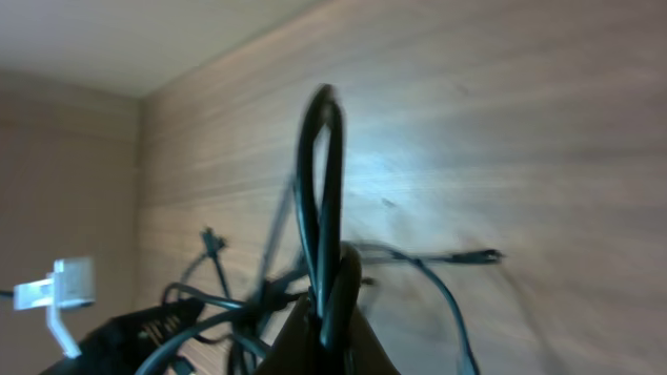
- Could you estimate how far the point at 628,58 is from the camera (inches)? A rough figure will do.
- Its depth is about 10 inches.
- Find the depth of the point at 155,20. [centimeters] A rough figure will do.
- Around 51 centimeters.
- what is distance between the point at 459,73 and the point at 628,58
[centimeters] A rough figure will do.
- That's roughly 12 centimeters.
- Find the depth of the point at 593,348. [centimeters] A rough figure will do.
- 25 centimeters or so.
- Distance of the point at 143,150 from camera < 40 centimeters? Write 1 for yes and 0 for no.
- 0
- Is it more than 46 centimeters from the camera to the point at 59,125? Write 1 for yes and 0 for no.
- 1
